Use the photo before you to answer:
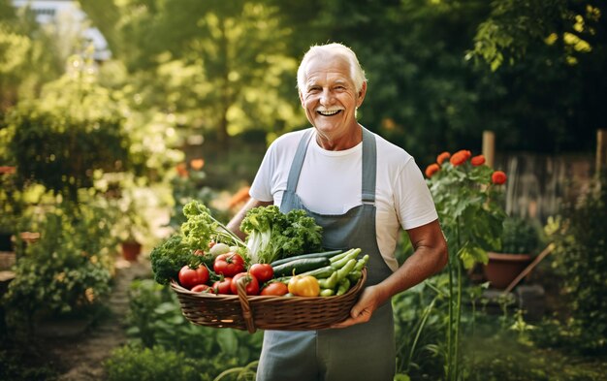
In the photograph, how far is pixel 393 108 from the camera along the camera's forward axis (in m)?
11.2

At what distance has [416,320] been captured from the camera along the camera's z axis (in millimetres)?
4965

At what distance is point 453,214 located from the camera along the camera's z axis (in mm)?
4184

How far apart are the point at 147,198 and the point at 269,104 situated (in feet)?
36.6

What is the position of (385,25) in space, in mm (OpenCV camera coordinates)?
(1529, -3076, 11695)

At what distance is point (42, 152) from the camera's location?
6.41 m

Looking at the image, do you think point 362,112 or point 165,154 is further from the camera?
point 362,112

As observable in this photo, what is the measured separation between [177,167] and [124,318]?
1.92 metres

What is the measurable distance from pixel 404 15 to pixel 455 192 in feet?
25.5

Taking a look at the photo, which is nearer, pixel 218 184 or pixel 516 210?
pixel 516 210

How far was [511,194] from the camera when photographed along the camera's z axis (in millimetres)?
8453

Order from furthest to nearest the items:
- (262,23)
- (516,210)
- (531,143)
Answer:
(262,23) > (531,143) > (516,210)

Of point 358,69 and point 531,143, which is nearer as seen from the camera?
point 358,69

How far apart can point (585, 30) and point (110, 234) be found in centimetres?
489

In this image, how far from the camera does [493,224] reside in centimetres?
421

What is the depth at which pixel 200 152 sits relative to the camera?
789 inches

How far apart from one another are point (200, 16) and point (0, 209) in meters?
10.9

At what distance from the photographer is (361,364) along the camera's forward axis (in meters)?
2.53

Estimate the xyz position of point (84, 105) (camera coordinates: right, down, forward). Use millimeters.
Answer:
(-2392, -933, 6855)

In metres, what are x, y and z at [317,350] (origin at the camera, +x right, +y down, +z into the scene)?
(0.06, 0.64, 2.50)

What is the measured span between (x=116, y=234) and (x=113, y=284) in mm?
1121

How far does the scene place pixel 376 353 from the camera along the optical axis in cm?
257

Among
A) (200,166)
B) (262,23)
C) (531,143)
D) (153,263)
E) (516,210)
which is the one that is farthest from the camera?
(262,23)
